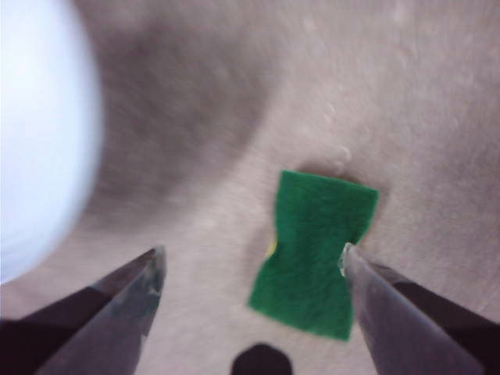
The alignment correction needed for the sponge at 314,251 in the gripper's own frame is 3.9 centimeters right and 5.2 centimeters down.
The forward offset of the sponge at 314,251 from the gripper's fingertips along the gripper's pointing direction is 8.6 centimeters.
